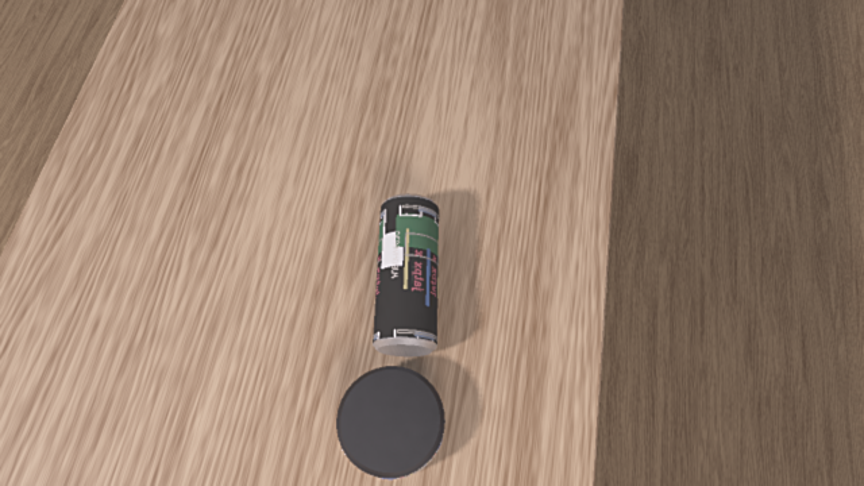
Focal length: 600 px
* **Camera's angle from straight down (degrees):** 23
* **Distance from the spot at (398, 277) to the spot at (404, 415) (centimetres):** 10.9
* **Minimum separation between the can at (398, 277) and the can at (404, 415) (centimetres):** 1.3
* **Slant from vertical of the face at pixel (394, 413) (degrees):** 90
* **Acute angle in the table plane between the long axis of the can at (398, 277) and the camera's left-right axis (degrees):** 89
